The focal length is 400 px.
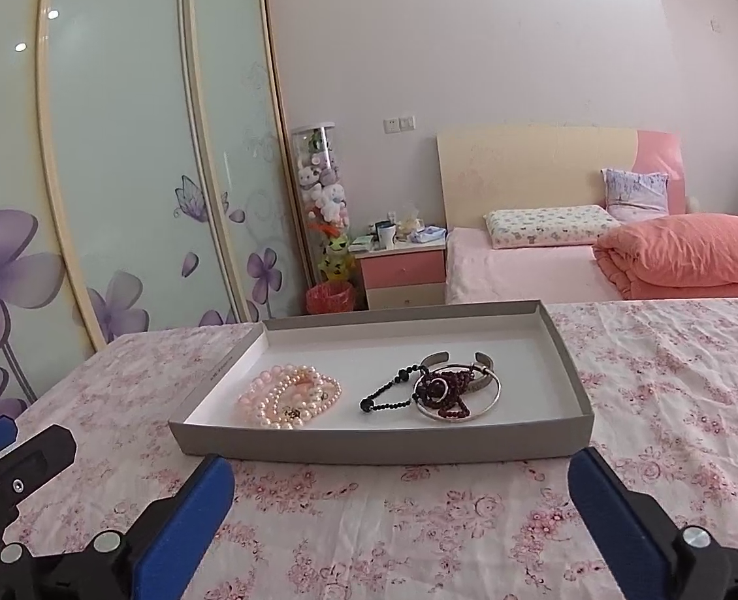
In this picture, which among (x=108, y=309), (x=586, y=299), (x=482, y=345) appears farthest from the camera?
(x=586, y=299)

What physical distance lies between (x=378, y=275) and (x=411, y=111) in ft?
3.16

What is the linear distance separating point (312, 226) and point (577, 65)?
5.920 ft

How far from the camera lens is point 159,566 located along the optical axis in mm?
60

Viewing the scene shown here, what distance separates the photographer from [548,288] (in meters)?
1.29

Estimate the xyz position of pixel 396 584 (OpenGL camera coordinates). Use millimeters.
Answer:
(11, -147, -172)

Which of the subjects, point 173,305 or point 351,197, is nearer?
point 173,305

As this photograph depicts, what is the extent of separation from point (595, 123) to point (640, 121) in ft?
1.01

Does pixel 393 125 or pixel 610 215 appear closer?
pixel 610 215

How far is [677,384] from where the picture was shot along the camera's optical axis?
0.881 ft

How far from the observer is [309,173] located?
6.962 ft

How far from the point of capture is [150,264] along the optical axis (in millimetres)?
1232

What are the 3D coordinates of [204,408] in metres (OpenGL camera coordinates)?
(-0.156, -0.098, -0.347)

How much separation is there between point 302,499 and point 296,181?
2335mm

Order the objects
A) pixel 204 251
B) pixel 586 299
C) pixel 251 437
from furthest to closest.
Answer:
pixel 204 251 > pixel 586 299 > pixel 251 437

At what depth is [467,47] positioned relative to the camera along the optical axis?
1.91 meters

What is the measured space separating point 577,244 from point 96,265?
6.184 feet

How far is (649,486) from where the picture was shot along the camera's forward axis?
0.613 feet

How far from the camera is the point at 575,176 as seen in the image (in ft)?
6.43

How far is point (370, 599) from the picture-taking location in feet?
0.54

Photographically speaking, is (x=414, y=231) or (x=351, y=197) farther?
(x=351, y=197)

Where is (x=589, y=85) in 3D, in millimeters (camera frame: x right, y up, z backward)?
(1216, 1273, -1822)

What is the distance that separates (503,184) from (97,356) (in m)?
2.05
